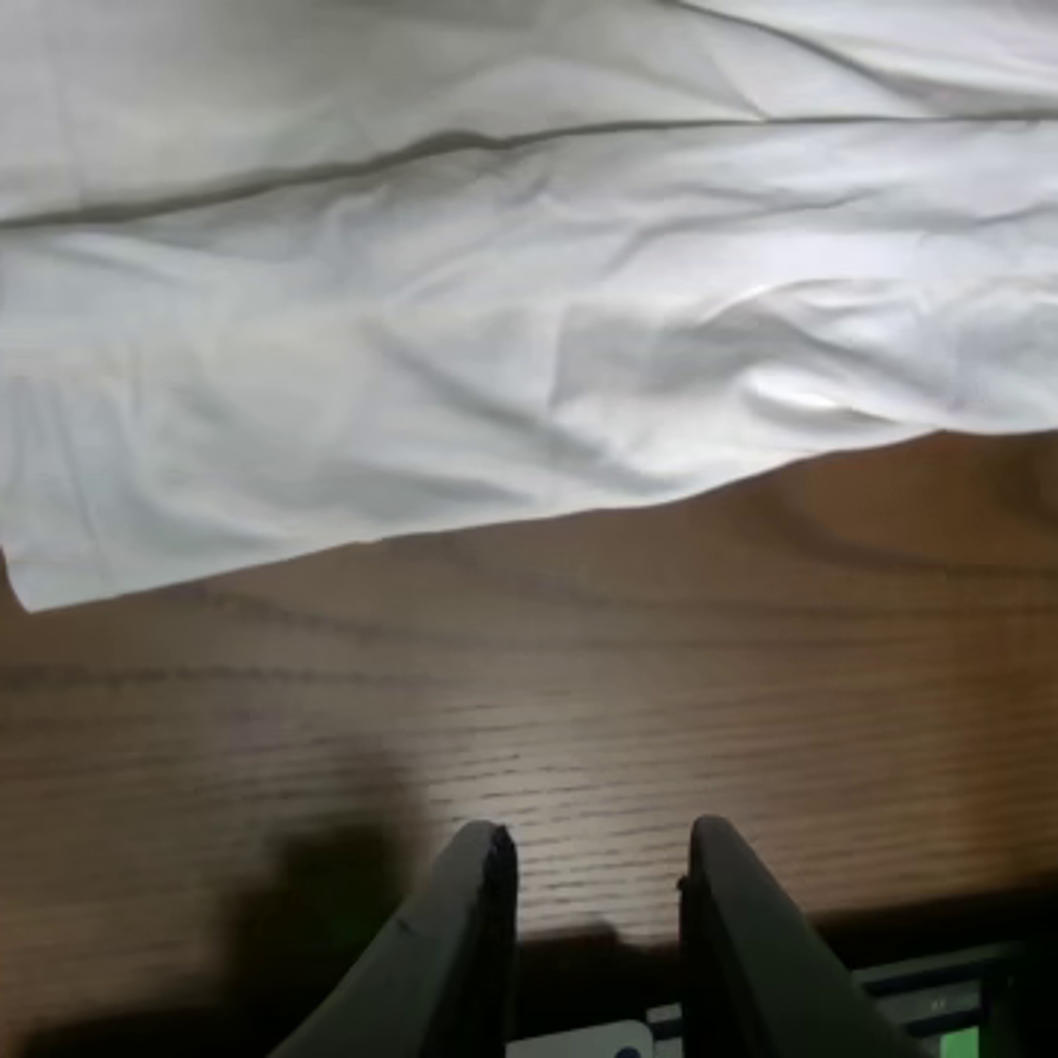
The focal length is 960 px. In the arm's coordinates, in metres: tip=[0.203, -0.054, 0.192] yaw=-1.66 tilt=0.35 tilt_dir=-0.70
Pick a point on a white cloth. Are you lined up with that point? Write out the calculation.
White cloth: at (448, 336)
Spot straight below the gripper: (441, 534)
Gap right in the image ≈ 0.003 m
Gap up in the image ≈ 0.057 m
Image right, in the arm's axes = (cos(yaw), sin(yaw)) = (cos(-1.66), sin(-1.66)) = (-0.089, -0.996)
Image up, in the arm's axes = (-sin(yaw), cos(yaw)) = (0.996, -0.089)
Move = gap right × image right + gap up × image up = 0.003 × (-0.089, -0.996) + 0.057 × (0.996, -0.089) = (0.057, -0.008) m
New position = tip + move = (0.203, -0.054) + (0.057, -0.008) = (0.260, -0.062) m
Length of the move = √(0.057² + (-0.008)²) = 0.058 m
Lined up (within 0.02 m)? 0.058 ≥ 0.02, so no
